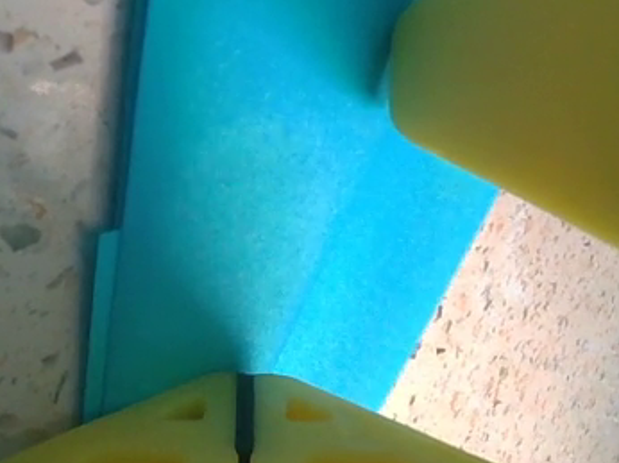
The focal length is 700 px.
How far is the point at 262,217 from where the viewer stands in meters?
0.091

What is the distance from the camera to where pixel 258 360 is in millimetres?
99

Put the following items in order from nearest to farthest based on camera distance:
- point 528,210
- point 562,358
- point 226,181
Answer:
point 226,181 → point 528,210 → point 562,358

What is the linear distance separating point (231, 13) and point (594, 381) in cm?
23.5

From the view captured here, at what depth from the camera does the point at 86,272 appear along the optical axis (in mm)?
74

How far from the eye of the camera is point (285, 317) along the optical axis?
101mm

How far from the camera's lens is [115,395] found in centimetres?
8.1

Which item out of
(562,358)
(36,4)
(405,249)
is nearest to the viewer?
(36,4)

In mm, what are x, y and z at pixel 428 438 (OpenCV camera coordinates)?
(12, 21, 76)

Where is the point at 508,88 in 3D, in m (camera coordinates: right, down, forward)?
(0.019, -0.014, 0.069)

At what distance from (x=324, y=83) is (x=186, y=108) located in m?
0.024

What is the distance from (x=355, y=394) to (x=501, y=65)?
0.072 metres

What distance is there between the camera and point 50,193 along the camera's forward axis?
0.221 feet

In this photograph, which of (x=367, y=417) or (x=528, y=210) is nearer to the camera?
(x=367, y=417)

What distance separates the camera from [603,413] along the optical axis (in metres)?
0.293

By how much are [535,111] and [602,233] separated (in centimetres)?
1.3

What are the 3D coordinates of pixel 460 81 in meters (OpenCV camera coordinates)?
(0.016, -0.016, 0.076)

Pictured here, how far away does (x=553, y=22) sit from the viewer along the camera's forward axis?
64mm

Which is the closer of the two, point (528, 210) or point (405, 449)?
point (405, 449)

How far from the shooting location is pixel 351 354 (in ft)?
0.396

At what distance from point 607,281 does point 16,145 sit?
0.224m

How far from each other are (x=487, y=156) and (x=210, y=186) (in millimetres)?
31

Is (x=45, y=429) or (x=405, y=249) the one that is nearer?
(x=45, y=429)
